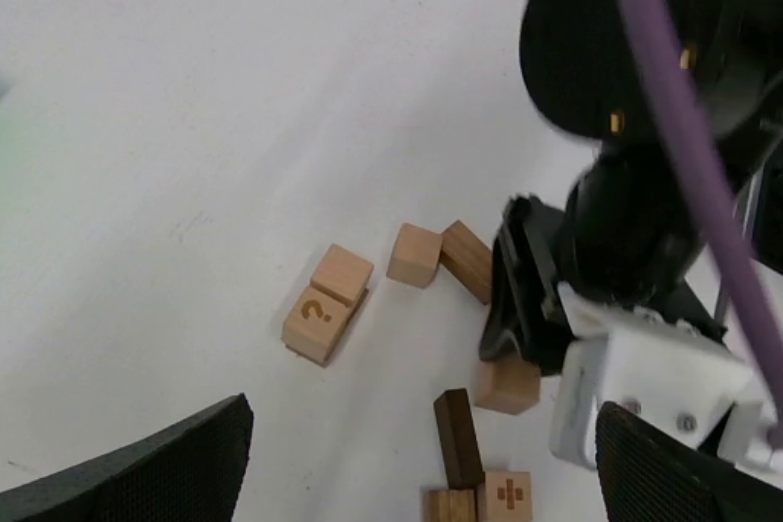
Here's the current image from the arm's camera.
Q1. Hey, is the question-mark block at column 319, row 322 within 90 mm of your fingertips right now?
(1) Yes (2) No
A1. 2

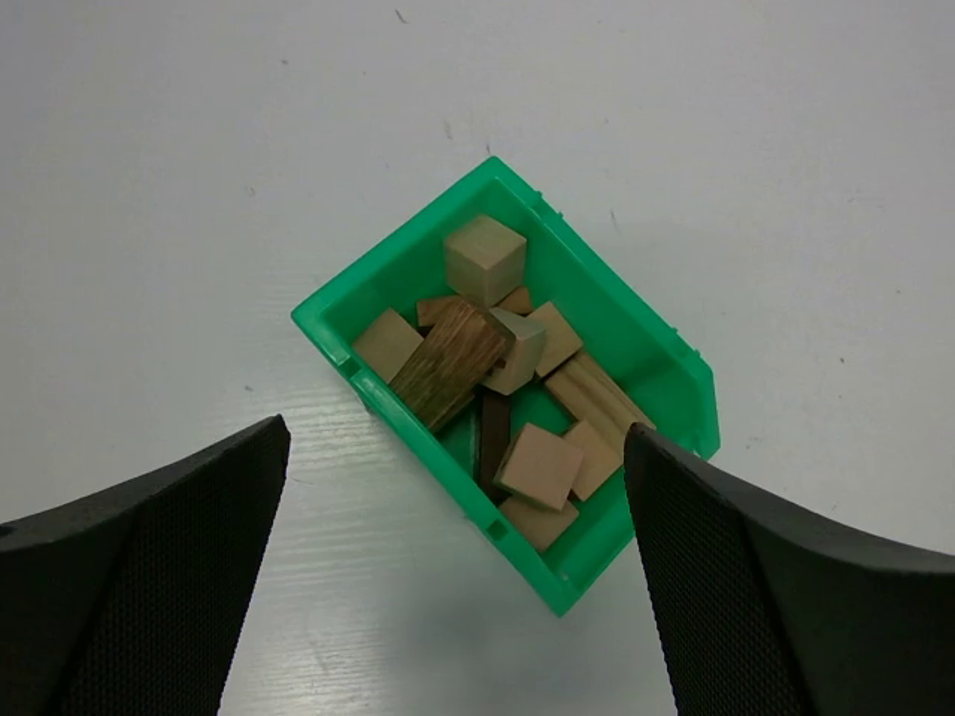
Q2. Hey, is the light tan cube at column 485, row 261 within 300 mm of your fingertips right now?
(1) No (2) Yes
A2. 2

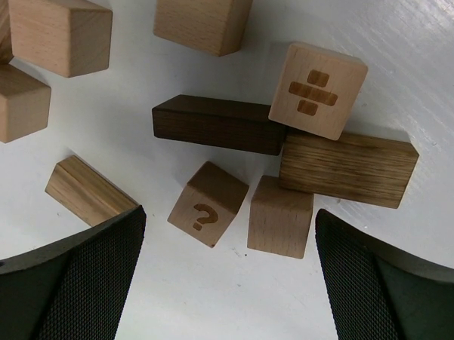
Q3. Hey, is the dark bar at column 218, row 124 within 100 mm of your fingertips right now?
(1) Yes (2) No
A3. 1

